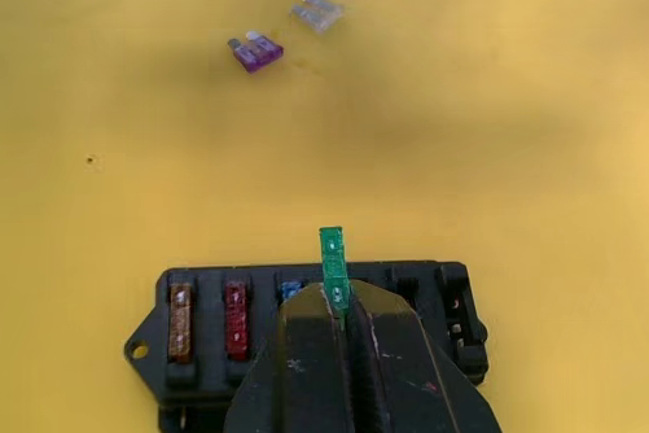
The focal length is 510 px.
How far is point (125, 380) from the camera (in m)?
0.15
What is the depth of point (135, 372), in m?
0.15
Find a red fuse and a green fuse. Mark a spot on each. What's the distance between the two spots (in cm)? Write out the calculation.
Red fuse: at (235, 289), depth ≈ 13.3 cm
Green fuse: at (336, 281), depth ≈ 9.3 cm
Gap in the image plane ≈ 2.3 cm
Depth gap = 13.3 - 9.3 = 4.0 cm
Distance = sqrt(gap in the image plane^2 + depth gap^2) = sqrt(2.3^2 + 4.0^2) = 4.6 cm
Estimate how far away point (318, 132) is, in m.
0.19
